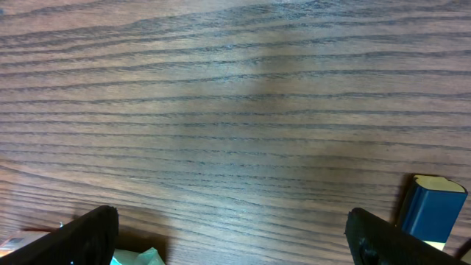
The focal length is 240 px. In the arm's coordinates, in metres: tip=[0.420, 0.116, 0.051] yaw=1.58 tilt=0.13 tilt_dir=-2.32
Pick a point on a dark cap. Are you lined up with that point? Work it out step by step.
Dark cap: pixel (434, 210)
Spot straight below the gripper: (242, 158)
Error right in the image ≈ 0.105 m
Error up in the image ≈ -0.017 m
Image right, in the arm's axes = (cos(yaw), sin(yaw)) = (cos(1.58), sin(1.58)) = (-0.009, 1.000)
Image up, in the arm's axes = (-sin(yaw), cos(yaw)) = (-1.000, -0.009)
Move = error right × image right + error up × image up = 0.105 × (-0.009, 1.000) + (-0.017) × (-1.000, -0.009) = (0.016, 0.105) m
New position = tip + move = (0.420, 0.116) + (0.016, 0.105) = (0.436, 0.221) m
Length of the move = √(0.016² + 0.105²) = 0.106 m
Lined up (within 0.02 m)? 0.106 ≥ 0.02, so no
